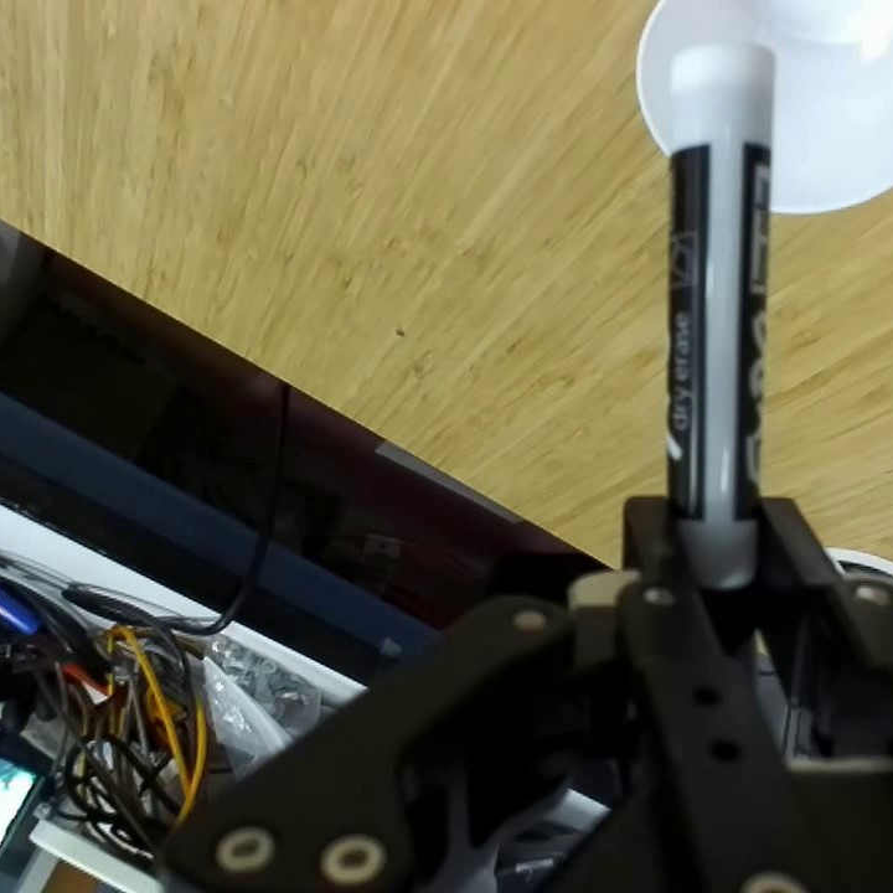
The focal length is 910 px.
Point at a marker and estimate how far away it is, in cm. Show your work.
Pixel: (721, 76)
Opposite edges: (670, 316), (764, 317)
Size in pixels = √((764 − 670)² + (317 − 316)²) = 94 px
Real size ≈ 1.5 cm
Distance = focal length × real size / size in pixels = 910 × 1.5 / 94 = 14.5 cm
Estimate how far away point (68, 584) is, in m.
0.695
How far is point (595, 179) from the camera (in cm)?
36.0
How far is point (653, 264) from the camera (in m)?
0.392
